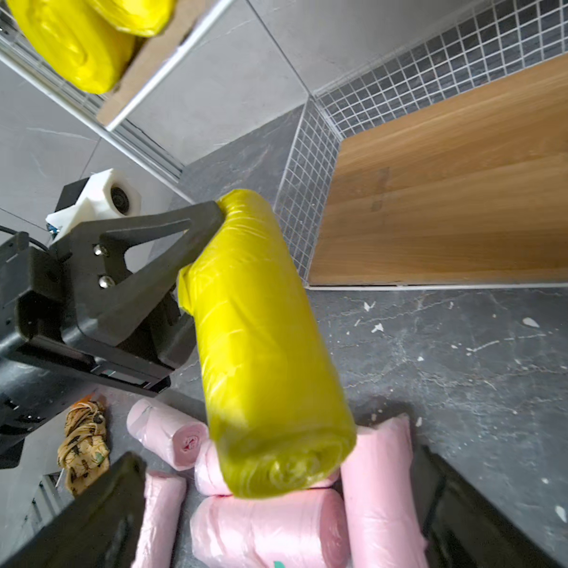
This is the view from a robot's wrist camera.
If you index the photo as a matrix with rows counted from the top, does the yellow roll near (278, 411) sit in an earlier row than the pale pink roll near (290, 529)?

yes

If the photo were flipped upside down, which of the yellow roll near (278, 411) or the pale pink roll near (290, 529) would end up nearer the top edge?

the pale pink roll

